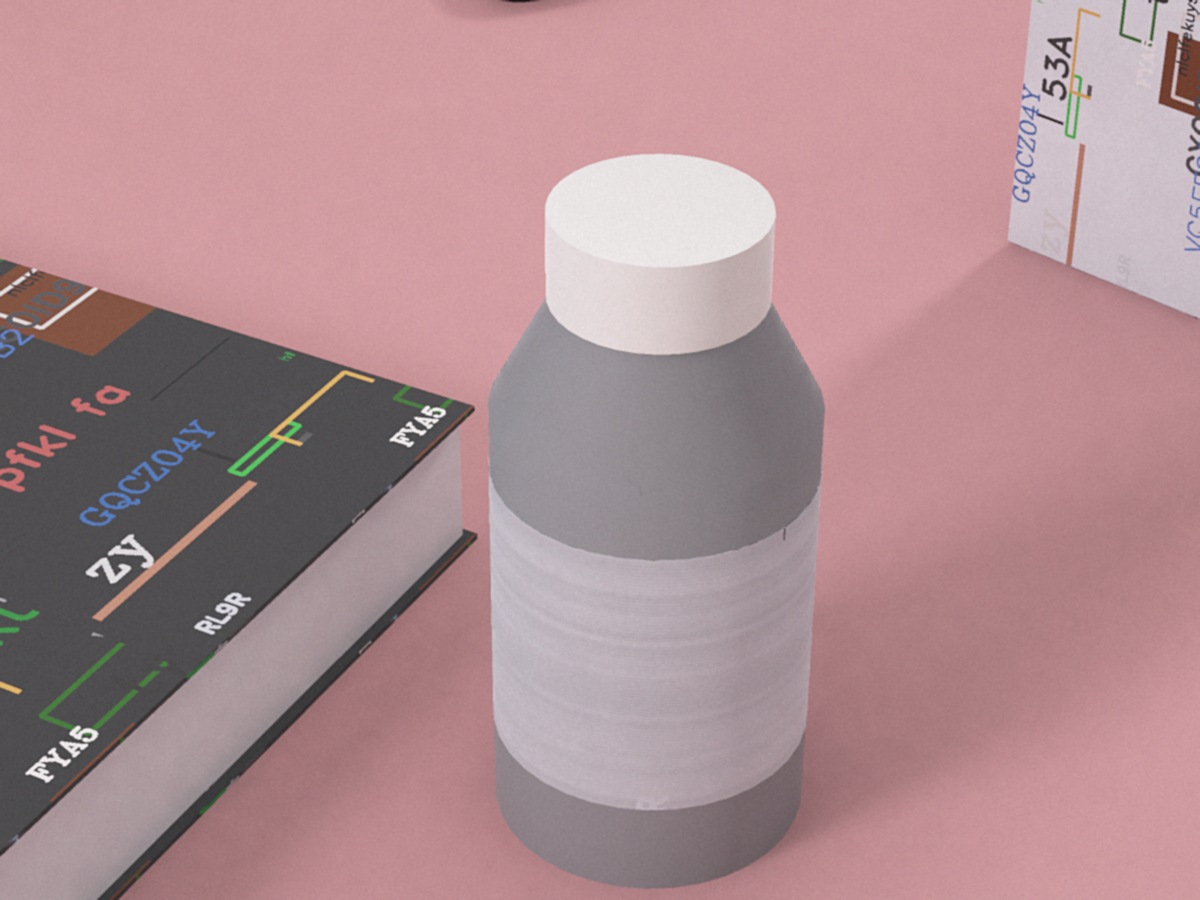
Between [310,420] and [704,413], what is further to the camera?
[310,420]

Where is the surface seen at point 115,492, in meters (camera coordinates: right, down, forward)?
(-0.075, 0.007, 0.437)

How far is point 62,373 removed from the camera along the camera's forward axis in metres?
0.465

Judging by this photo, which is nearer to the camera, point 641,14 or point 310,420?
point 310,420

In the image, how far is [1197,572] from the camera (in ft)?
1.530

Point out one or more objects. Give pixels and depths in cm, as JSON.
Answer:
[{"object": "bottle", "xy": [653, 533], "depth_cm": 36.7}]

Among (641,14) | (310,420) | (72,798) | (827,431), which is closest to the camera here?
(72,798)

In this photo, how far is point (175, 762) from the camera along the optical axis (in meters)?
0.408

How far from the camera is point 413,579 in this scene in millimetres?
460

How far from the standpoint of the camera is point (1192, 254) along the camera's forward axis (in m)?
0.526

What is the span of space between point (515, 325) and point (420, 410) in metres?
0.076

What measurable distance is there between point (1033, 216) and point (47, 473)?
20.8cm

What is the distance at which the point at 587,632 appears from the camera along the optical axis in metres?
0.379

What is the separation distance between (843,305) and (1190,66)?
78 mm

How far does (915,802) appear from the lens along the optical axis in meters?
0.419

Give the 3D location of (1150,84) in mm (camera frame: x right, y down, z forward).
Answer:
(101, -67, 516)

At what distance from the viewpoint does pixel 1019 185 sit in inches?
21.56

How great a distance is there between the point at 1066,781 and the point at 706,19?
266 mm
